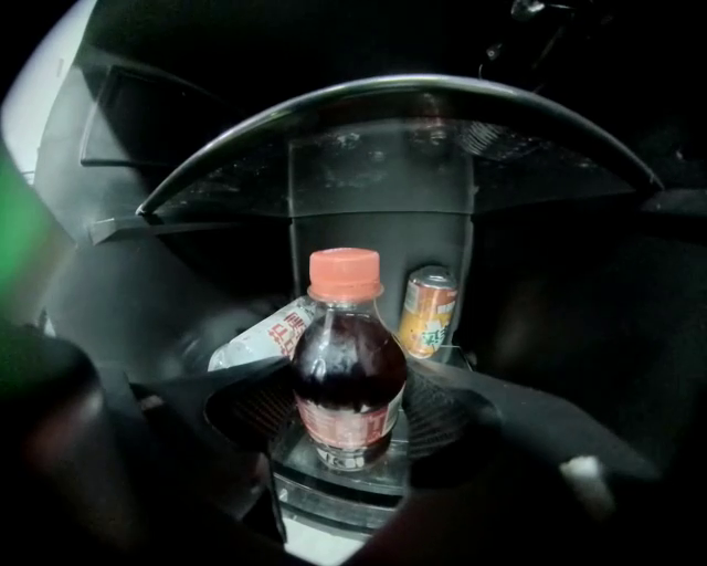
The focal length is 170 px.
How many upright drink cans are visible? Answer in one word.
One
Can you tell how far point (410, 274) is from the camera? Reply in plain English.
Point (410, 274) has a depth from the camera of 8.9 inches.
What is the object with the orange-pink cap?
A bottle of dark drink
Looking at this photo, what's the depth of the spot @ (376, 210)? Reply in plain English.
The spot @ (376, 210) appears at a camera distance of 8.4 inches.
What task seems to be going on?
The gripper seems to be picking up or placing a drink bottle.
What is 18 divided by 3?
Six
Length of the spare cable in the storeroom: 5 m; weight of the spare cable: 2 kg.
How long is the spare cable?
The spare cable is 5 m long.
